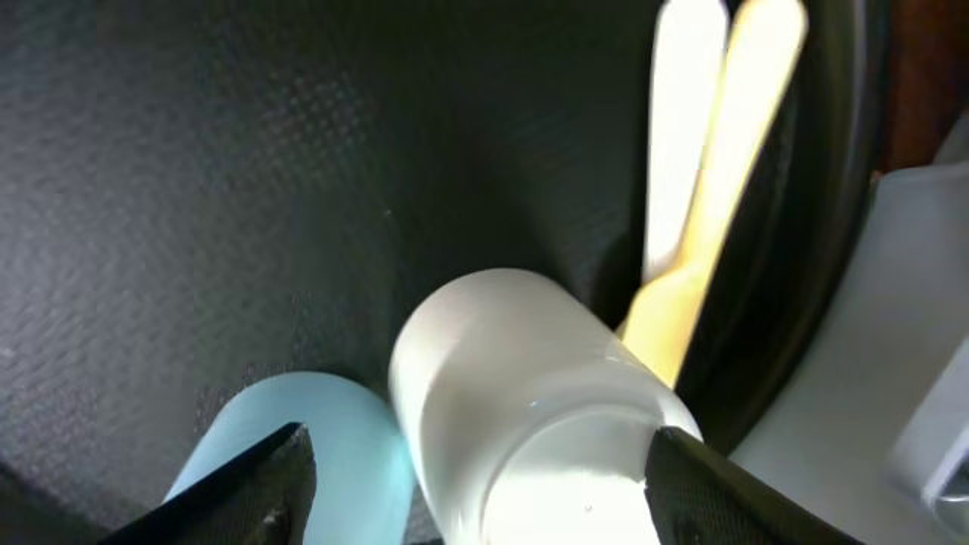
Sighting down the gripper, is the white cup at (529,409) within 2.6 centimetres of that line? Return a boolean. true
